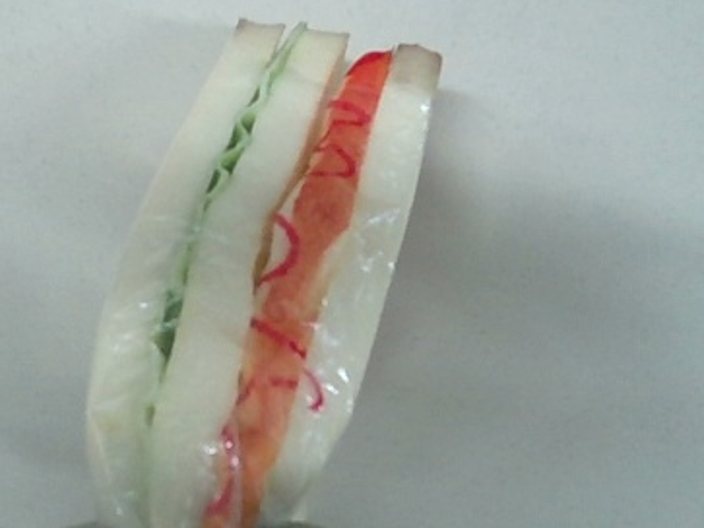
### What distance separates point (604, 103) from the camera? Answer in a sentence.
Measured from the camera, point (604, 103) is 215 millimeters away.

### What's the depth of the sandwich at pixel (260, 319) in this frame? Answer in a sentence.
In this image, the depth of the sandwich at pixel (260, 319) is roughly 137 millimeters.

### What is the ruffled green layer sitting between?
It is between two slices of white bread.

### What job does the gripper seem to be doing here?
It seems to be picking up or holding a wrapped sandwich.

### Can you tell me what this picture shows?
A sandwich of white bread with green and orange-red fillings, in clear plastic wrap, seen against a plain light grey surface.

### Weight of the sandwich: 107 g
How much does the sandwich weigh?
107 g

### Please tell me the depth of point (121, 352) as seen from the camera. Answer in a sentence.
From where the picture was taken, point (121, 352) is about 132 millimeters away.

